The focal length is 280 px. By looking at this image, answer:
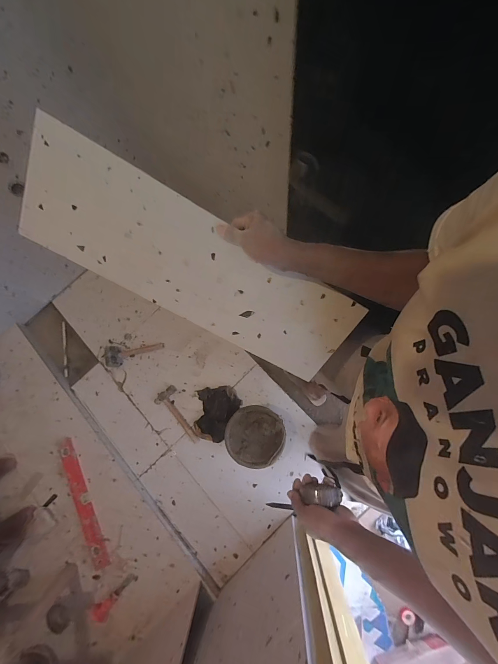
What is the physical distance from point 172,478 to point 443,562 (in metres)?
1.304

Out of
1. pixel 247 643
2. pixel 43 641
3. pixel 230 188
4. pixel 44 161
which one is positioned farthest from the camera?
pixel 43 641

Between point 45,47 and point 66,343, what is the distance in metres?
1.207

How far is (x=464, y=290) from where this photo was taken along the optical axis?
20.1 centimetres

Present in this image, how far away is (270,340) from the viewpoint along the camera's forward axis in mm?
542

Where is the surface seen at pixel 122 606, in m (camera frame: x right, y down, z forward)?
(-0.526, 1.148, 1.130)

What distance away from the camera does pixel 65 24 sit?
2.712ft

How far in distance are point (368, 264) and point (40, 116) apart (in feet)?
1.662

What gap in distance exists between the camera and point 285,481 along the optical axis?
49.00 inches

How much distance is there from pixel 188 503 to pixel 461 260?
1413 millimetres

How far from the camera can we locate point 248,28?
1.626 feet

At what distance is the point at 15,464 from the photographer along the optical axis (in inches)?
52.41

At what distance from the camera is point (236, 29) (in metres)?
0.515

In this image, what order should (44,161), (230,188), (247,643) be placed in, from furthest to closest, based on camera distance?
(230,188) → (247,643) → (44,161)

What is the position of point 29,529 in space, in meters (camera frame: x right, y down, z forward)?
(-0.971, 0.881, 1.220)

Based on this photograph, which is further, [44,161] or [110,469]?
[110,469]

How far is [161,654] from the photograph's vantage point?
2.998 feet

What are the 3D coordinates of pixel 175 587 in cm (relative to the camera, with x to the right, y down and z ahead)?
(-30.4, 106.7, 112.6)

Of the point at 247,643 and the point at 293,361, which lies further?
the point at 247,643

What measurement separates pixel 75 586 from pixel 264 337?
1480mm

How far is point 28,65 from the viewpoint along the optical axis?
887 mm

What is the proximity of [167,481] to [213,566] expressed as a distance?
1.335 ft
